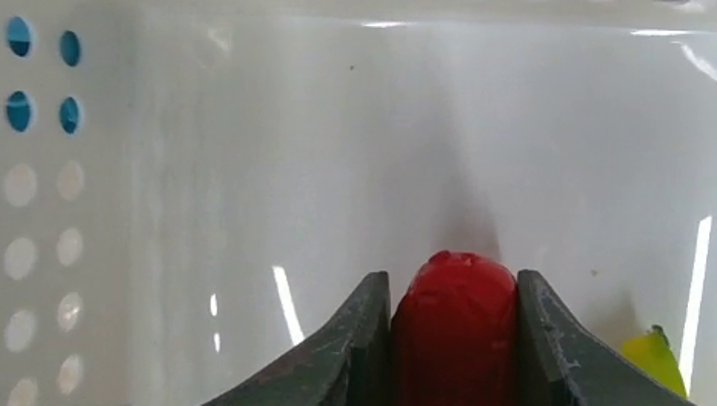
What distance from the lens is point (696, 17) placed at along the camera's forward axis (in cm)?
14.6

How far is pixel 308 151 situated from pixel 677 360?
11.0 centimetres

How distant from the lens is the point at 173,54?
17.8 centimetres

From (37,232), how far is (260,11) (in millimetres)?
71

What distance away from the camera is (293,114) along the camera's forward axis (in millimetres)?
174

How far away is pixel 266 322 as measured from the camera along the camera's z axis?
0.180 metres

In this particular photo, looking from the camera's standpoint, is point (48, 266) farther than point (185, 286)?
No

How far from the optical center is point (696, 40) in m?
0.154

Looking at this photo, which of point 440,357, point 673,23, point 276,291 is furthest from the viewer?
point 276,291

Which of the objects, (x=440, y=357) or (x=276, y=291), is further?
(x=276, y=291)

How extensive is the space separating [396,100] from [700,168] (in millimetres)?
80

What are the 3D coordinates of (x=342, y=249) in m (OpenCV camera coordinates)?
(-0.003, 0.012, 0.175)

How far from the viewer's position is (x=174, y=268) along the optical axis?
0.600 feet

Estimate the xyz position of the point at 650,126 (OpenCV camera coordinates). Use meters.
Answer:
(0.074, -0.019, 0.158)

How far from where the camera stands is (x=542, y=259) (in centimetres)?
16.6

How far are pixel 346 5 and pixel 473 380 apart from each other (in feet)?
0.302

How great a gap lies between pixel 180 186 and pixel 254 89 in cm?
3.1

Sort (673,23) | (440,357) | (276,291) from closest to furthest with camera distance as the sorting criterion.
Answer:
(440,357) → (673,23) → (276,291)

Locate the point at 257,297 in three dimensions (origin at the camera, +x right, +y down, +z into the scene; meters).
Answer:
(-0.025, 0.024, 0.180)

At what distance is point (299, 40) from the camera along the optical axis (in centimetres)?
17.2

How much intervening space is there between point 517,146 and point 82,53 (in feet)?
0.341

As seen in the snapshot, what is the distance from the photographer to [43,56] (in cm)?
15.0

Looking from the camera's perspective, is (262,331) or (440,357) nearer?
(440,357)
